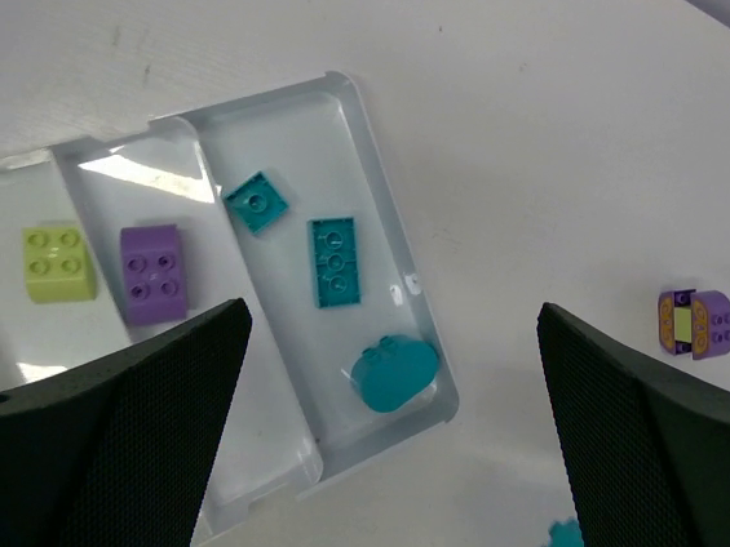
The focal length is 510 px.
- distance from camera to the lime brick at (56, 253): 30.2 cm
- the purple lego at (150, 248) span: 6.1 cm
